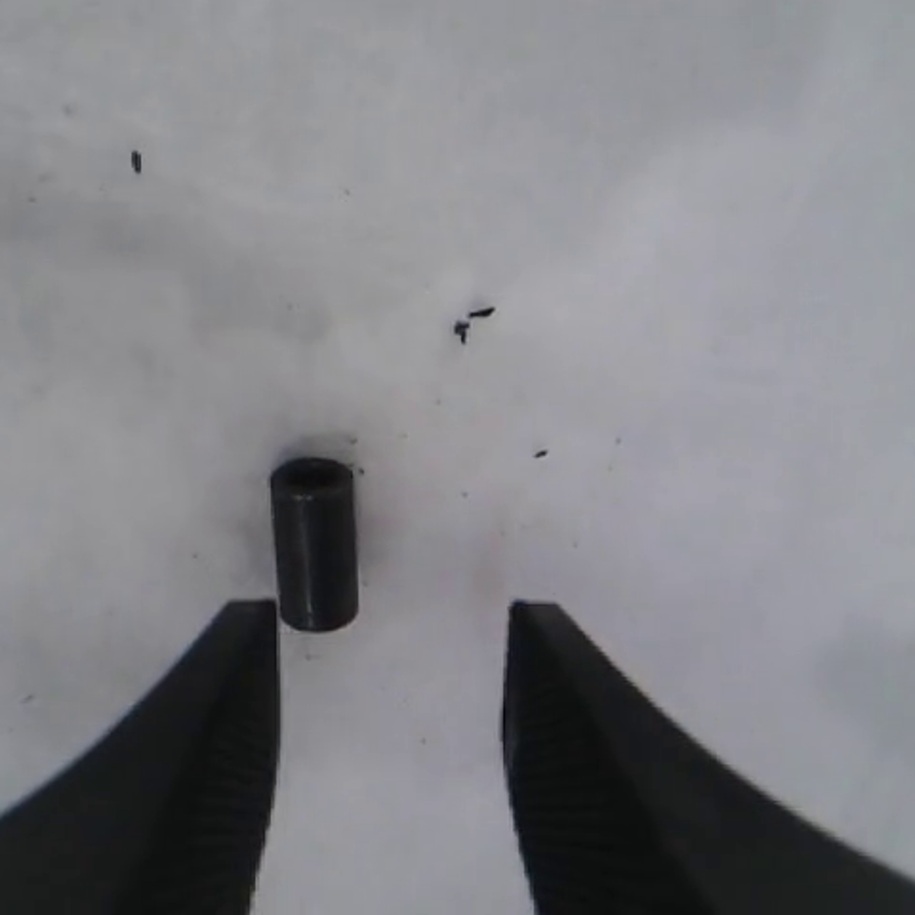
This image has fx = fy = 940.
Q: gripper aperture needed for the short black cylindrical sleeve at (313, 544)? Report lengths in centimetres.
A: 1.7 centimetres
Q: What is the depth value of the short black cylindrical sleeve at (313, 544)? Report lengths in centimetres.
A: 19.0 centimetres
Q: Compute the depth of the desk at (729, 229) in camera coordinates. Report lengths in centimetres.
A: 22.1 centimetres
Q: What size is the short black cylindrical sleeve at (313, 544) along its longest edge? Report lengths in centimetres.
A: 3.7 centimetres
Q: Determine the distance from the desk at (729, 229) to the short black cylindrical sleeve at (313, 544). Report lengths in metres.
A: 0.121 metres
